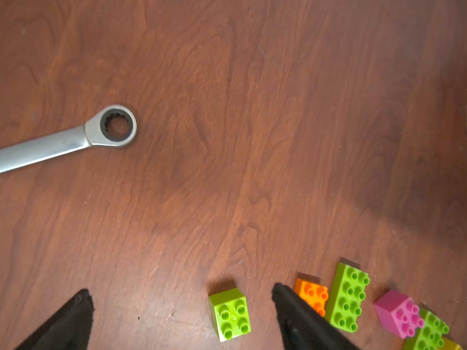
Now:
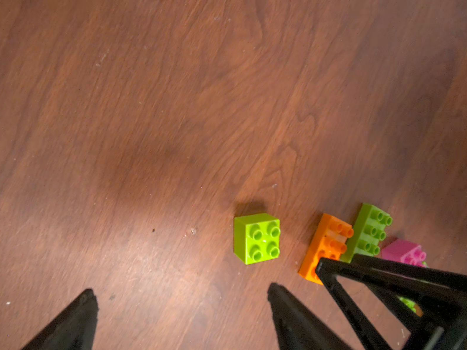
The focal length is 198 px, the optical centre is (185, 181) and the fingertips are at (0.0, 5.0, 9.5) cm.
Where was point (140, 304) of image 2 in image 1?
out of view
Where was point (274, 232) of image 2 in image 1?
[240, 310]
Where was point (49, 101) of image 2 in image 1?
[54, 235]
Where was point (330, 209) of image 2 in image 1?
[303, 273]
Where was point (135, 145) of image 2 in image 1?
[117, 252]
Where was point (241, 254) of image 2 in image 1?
[216, 332]
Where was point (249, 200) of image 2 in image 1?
[220, 278]
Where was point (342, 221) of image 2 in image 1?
[315, 285]
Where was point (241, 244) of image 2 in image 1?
[215, 322]
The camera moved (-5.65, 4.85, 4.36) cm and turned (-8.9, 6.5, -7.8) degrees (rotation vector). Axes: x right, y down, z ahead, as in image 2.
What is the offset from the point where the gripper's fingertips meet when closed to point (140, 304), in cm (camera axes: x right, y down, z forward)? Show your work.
Same point in image 1: out of view, so can't triangulate
Depth by eye ~ 16.2 cm
Right of the camera ~ -3.7 cm
Down from the camera ~ 9.4 cm
Offset = (right, down, depth) - fingertips = (-3.7, 9.4, 16.2) - (0.0, 5.0, 9.5) = (-3.7, 4.4, 6.7) cm
Between the fingers? no
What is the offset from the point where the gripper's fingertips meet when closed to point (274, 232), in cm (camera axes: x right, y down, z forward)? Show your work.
Same point in image 1: (240, 310)
Lens distortion: small
Corrected for the turn = (240, 310) rotated by (8.9, -6.5, 7.8) degrees = (199, 272)
Disparity in x = 199 - 274 = -75 px
Pixels from centre = 199 - 185 = 14 px
Depth = (focal length * move right - pixels from centre * move ahead) / disparity = (198 * (-5.65) - 14 * 4.36) / (-75) = (-1118.7 - 61.04) / (-75) = -1179.74 / (-75) = 15.7 cm
Right of the camera ~ 7.0 cm
Down from the camera ~ 3.8 cm
Offset = (right, down, depth) - fingertips = (7.0, 3.8, 15.7) - (0.0, 5.0, 9.5) = (7.0, -1.2, 6.2) cm
Between the fingers? no
